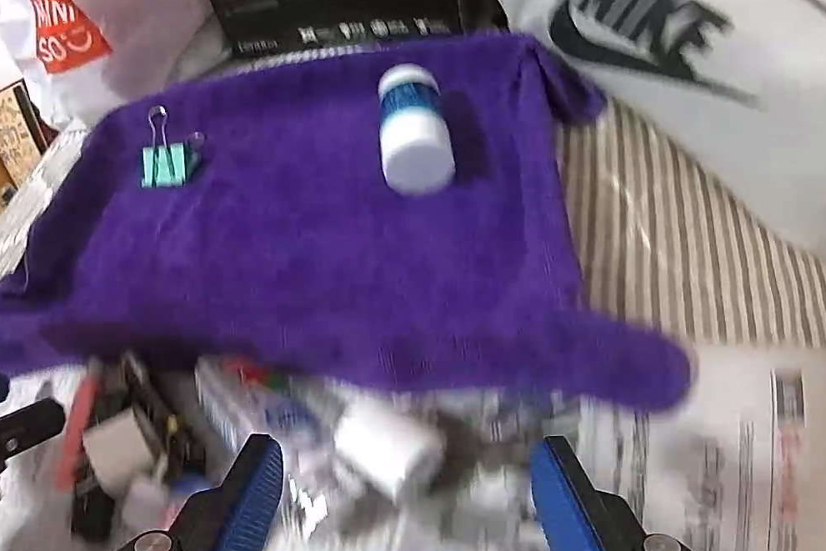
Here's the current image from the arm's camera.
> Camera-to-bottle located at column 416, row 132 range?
9.3 inches.
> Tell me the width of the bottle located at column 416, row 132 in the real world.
Probably around 1.3 inches.
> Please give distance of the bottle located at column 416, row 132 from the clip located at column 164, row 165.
Straight line: 7.3 inches.
